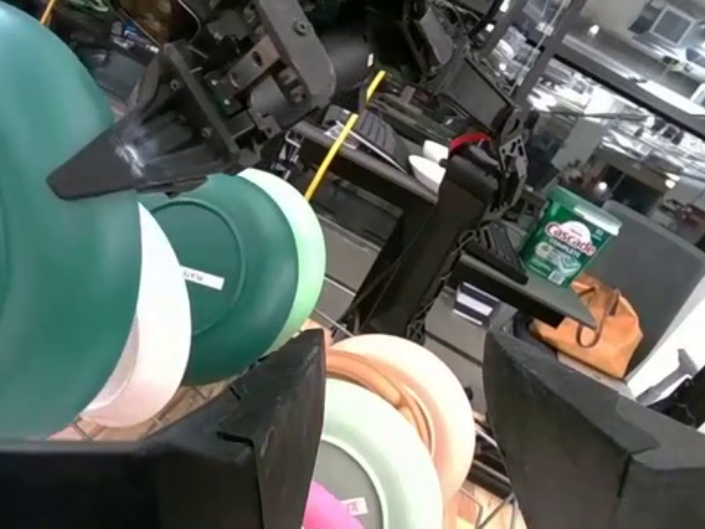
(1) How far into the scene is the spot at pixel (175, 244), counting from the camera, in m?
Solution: 0.514 m
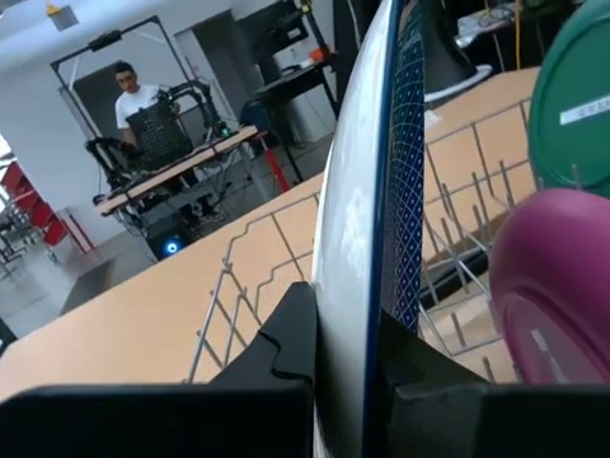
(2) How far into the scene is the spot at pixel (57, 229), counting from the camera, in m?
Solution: 5.014 m
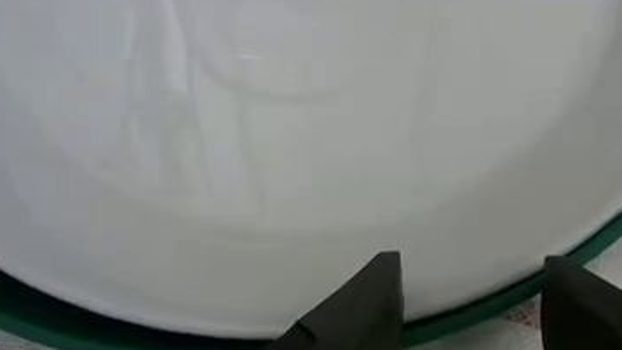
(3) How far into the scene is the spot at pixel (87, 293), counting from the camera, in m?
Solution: 0.128 m
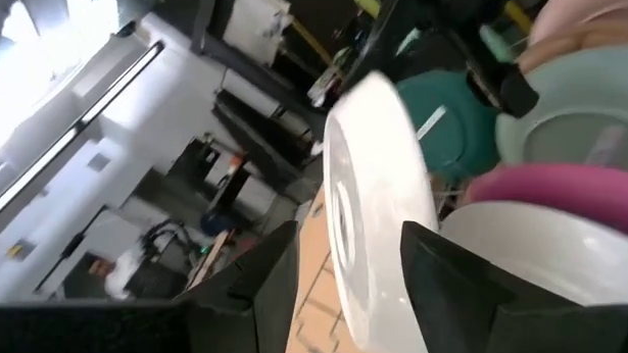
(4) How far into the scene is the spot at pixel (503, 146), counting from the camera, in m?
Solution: 0.357 m
